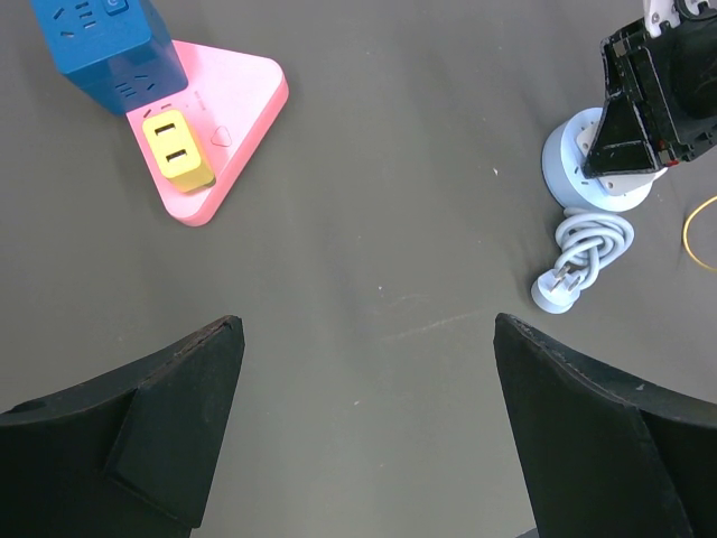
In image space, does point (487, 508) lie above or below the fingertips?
Below.
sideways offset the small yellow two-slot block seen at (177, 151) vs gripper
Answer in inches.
4.6 left
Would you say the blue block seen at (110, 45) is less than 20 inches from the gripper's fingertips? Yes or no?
Yes.
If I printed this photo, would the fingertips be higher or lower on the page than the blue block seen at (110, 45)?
Lower.
